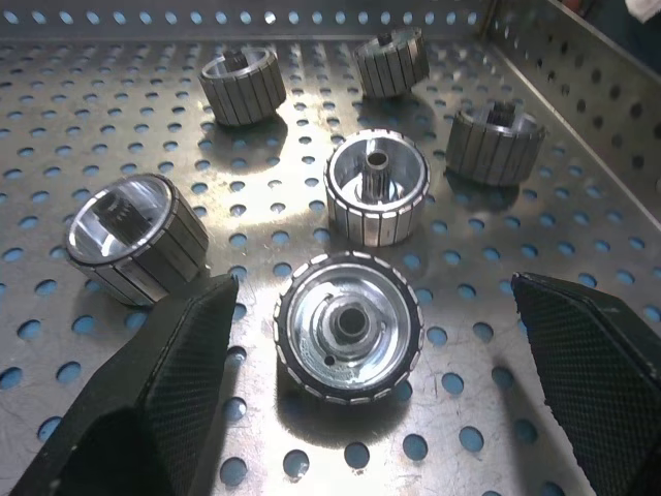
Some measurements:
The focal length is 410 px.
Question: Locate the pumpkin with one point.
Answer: pumpkin not found

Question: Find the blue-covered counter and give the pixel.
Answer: can't see any blue-covered counter

